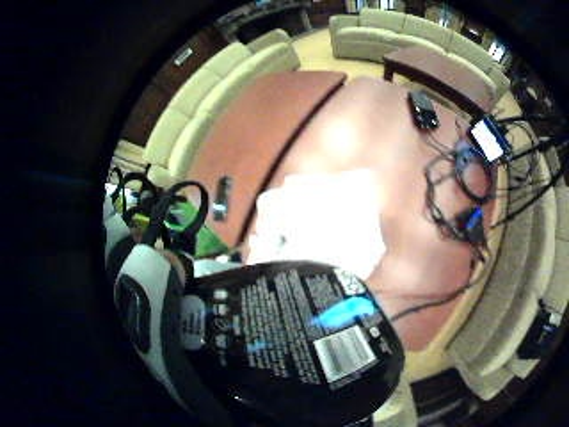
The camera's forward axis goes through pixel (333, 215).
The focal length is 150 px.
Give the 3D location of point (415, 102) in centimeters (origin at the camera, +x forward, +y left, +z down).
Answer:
(29.2, -23.7, -32.9)

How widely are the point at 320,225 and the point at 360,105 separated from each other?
1.158ft

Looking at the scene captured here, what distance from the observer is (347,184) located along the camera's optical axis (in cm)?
31.1

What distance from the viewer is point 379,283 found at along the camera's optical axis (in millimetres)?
288

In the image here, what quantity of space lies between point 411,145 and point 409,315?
422mm

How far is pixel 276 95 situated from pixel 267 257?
571 mm

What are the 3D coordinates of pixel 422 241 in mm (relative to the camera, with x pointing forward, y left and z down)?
(284, -198, 58)

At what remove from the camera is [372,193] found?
0.309 metres

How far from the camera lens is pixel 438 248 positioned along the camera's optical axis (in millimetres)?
276

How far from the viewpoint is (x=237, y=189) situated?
1.178 ft

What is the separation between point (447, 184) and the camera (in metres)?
0.284

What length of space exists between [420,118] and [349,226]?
351 mm

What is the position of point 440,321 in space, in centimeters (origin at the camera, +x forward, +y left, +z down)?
(24.4, -28.1, 28.0)

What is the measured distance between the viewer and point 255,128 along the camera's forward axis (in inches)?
15.11

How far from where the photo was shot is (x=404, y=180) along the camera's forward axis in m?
0.301

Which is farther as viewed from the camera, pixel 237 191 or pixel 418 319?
pixel 237 191

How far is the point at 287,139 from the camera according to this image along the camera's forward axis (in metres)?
0.357

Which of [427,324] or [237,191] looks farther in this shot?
[237,191]

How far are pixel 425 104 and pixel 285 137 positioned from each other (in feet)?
1.403

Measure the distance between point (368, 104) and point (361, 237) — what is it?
37.5 cm
